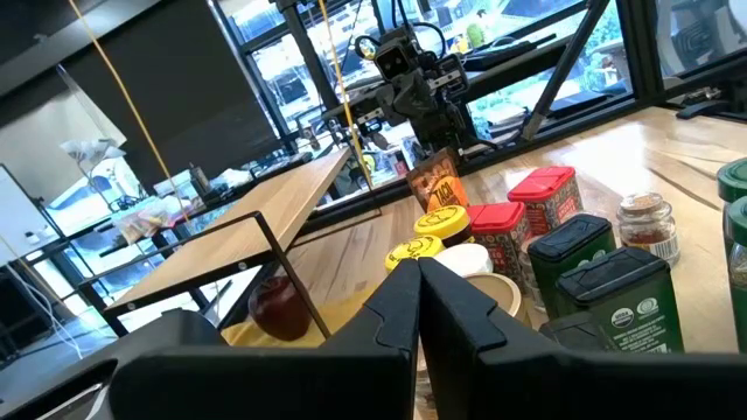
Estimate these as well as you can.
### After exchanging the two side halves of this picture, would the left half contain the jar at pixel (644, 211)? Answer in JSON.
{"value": "yes"}

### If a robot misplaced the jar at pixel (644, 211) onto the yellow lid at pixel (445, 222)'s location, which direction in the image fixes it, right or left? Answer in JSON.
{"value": "right"}

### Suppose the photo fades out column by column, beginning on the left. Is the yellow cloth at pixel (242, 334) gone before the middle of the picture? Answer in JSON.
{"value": "yes"}

